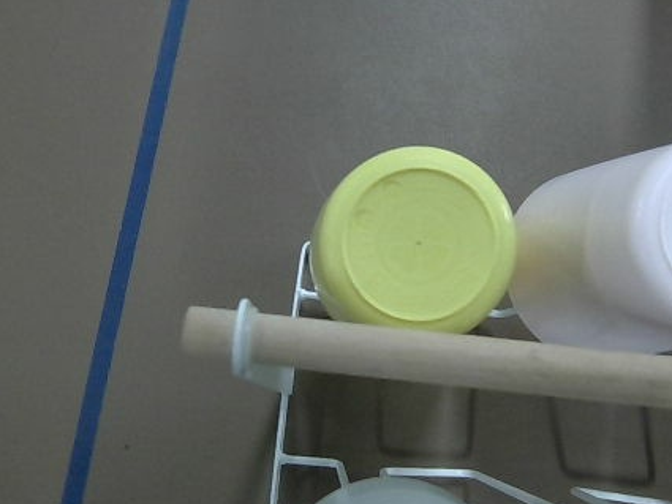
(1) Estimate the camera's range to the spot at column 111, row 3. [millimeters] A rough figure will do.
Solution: 407 mm
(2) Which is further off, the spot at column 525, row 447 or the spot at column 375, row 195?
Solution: the spot at column 525, row 447
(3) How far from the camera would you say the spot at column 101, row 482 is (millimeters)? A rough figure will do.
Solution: 348 mm
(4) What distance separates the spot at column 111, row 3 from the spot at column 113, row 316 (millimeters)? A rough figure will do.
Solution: 174 mm
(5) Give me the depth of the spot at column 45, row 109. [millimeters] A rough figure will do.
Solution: 393 mm
